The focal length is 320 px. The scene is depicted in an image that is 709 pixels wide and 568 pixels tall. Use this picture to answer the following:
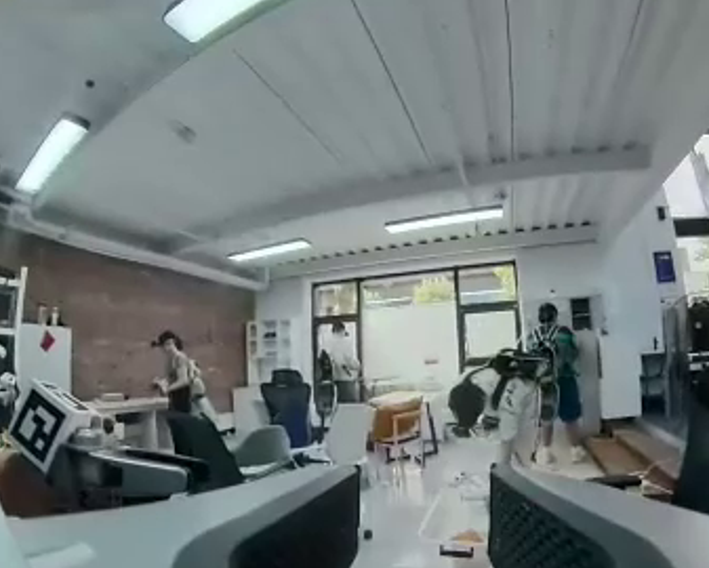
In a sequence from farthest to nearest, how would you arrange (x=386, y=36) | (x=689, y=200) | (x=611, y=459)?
(x=689, y=200), (x=611, y=459), (x=386, y=36)

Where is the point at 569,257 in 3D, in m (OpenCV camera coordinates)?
(2.893, -0.417, 3.680)

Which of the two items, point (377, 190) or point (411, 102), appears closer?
point (411, 102)

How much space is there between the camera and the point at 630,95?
1.512 metres

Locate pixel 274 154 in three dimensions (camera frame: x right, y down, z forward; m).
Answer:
(-0.693, -1.087, 2.644)

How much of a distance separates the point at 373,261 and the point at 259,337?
238.8cm

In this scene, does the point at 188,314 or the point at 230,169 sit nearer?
the point at 230,169

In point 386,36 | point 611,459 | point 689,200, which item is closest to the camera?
point 386,36

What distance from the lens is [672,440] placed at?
172.4 cm

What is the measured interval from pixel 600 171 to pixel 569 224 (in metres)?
1.812

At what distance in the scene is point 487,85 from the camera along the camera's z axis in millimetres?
1761

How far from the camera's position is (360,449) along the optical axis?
6.179 feet

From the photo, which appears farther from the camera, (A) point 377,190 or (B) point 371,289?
(B) point 371,289

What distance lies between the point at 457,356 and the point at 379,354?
118.8cm

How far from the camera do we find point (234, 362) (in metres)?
5.350

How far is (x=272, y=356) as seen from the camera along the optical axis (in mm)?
5315

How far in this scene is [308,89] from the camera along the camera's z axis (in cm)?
193.7

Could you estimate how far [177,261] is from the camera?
14.513ft

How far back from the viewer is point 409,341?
4554 millimetres

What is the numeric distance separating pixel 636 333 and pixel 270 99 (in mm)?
4634

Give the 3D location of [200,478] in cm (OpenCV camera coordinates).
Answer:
(-18.2, 21.1, 31.4)

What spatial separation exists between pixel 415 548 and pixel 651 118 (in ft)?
11.562

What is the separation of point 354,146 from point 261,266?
357.2 centimetres
